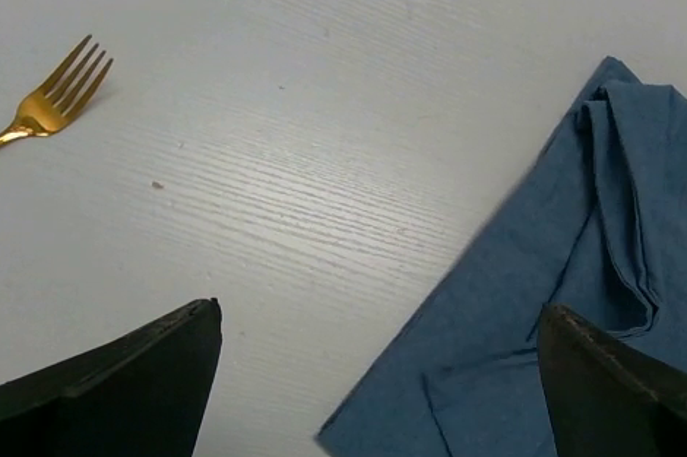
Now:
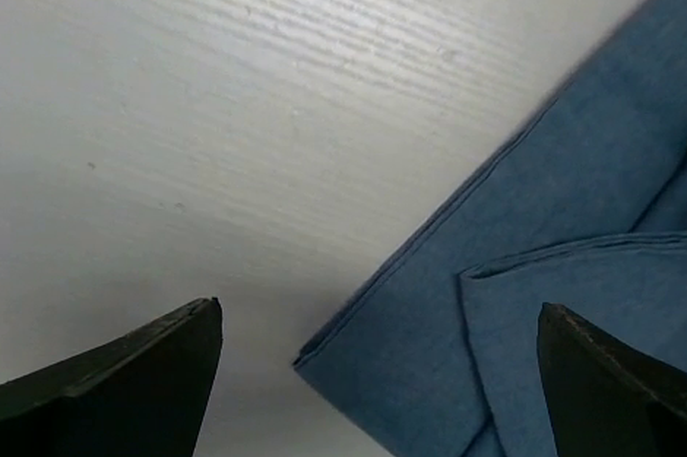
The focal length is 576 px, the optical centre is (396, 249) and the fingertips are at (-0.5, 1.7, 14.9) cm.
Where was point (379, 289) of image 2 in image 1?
[371, 380]
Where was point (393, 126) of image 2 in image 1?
[371, 275]
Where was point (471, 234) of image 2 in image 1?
[428, 341]
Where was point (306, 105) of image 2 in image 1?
[317, 266]
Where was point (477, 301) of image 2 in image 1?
[437, 385]
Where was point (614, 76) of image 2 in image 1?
[503, 234]
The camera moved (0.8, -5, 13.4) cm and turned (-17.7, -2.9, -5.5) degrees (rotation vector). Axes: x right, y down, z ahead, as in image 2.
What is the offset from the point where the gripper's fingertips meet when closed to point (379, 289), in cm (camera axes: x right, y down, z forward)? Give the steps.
Same point in image 1: (371, 380)
Lens distortion: small
Without the rotation = (371, 380) rotated by (17.7, 2.9, 5.5) degrees = (397, 198)
Shift in y = 198 - 289 = -91 px
Pixels from centre = 198 - 249 = -51 px
Depth = (focal length × move down - pixels from centre × move ahead) / shift = (576 × (-5) - (-51) × 13.4) / (-91) = (-2880 - (-683.4)) / (-91) = -2196.6 / (-91) = 24.1 cm
Right of the camera = (x - centre x) × depth / focal length = (379 - 396) × 24.1 / 576 = -0.7 cm
Down from the camera = (y - centre y) × depth / focal length = (289 - 249) × 24.1 / 576 = 1.7 cm
From the fingertips = (right, down, depth) - fingertips = (-0.7, 1.7, 24.1) - (-0.5, 1.7, 14.9) = (-0.2, 0.0, 9.2) cm
Between the fingers? no
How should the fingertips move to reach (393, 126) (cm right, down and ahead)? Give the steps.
Same point in image 1: (371, 275)
Lens distortion: small
Without the rotation = (371, 275) rotated by (17.7, 2.9, 5.5) degrees = (406, 93)
Shift in y = 93 - 126 = -33 px
Pixels from centre = 93 - 249 = -156 px
Depth = (focal length × move down - pixels from centre × move ahead) / shift = (576 × (-5) - (-156) × 13.4) / (-33) = (-2880 - (-2090.4)) / (-33) = -789.6 / (-33) = 23.9 cm
Right of the camera = (x - centre x) × depth / focal length = (393 - 396) × 23.9 / 576 = -0.1 cm
Down from the camera = (y - centre y) × depth / focal length = (126 - 249) × 23.9 / 576 = -5.1 cm
From the fingertips = (right, down, depth) - fingertips = (-0.1, -5.1, 23.9) - (-0.5, 1.7, 14.9) = (0.4, -6.8, 9.0) cm
Between the fingers? no
